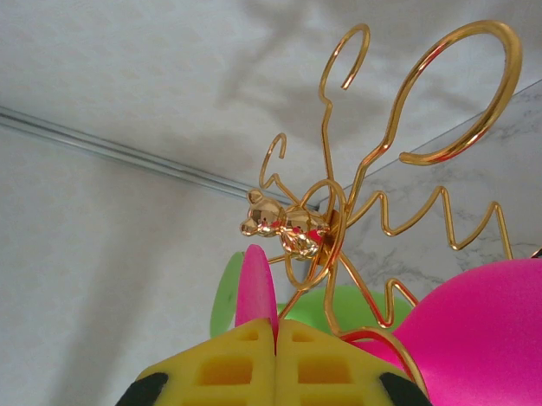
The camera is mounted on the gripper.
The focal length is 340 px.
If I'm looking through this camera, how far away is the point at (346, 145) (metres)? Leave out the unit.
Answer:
0.61
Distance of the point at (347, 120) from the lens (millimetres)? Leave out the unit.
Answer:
542
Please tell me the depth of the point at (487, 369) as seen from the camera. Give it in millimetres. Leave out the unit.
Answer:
110
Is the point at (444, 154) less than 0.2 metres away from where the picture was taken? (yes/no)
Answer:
yes
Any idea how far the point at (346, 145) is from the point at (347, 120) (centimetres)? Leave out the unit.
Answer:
8
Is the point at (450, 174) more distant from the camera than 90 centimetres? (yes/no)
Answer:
no
